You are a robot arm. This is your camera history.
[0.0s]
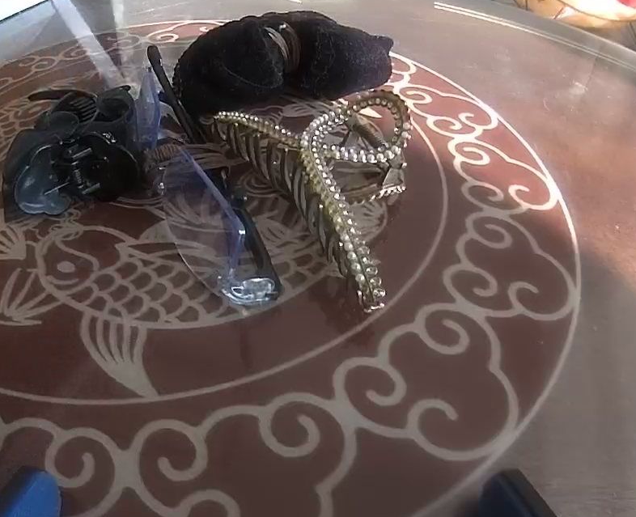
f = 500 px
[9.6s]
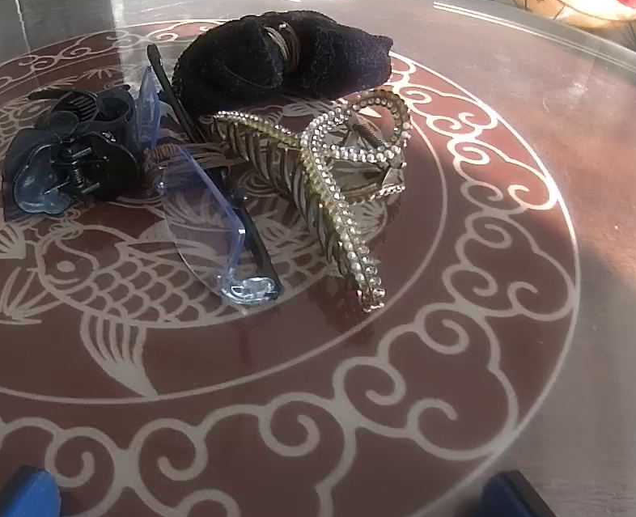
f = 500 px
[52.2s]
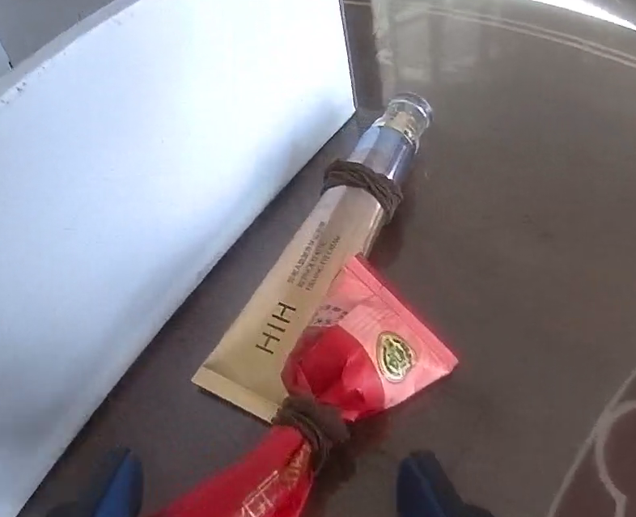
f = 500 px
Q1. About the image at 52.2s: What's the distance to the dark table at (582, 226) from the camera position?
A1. around 16.8 centimeters

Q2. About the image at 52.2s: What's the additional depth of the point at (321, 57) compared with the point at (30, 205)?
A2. around 8.6 centimeters

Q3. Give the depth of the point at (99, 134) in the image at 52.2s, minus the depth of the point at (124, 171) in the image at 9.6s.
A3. -5.4 centimeters

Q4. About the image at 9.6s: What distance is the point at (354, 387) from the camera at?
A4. around 12.9 centimeters

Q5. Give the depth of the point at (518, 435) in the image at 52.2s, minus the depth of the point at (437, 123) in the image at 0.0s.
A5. -10.8 centimeters

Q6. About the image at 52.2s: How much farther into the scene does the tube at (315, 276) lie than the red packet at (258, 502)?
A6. around 5.7 centimeters

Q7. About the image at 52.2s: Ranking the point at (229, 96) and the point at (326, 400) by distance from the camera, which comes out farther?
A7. the point at (229, 96)

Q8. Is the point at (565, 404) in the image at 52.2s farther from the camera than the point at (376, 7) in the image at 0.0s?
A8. nope

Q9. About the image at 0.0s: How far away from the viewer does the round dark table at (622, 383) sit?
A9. around 13.7 centimeters

